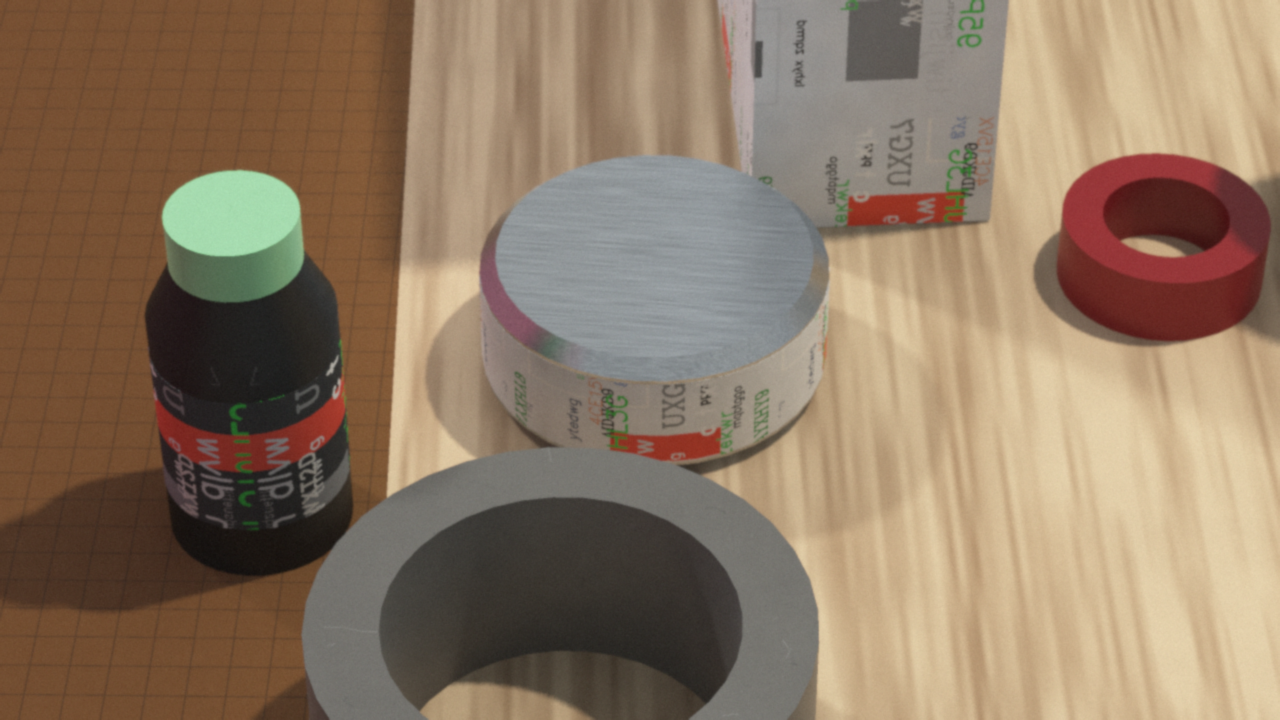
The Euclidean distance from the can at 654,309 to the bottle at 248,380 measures 0.11 meters.
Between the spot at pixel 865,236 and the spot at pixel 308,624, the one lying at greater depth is the spot at pixel 865,236.
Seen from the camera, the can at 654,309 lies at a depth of 0.80 meters.
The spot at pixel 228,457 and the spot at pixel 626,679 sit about 0.10 meters from each other.
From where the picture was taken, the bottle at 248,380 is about 0.74 meters away.
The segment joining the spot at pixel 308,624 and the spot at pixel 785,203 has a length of 0.19 meters.
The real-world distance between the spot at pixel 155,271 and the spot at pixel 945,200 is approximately 0.20 meters.
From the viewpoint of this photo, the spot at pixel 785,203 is 0.83 meters away.
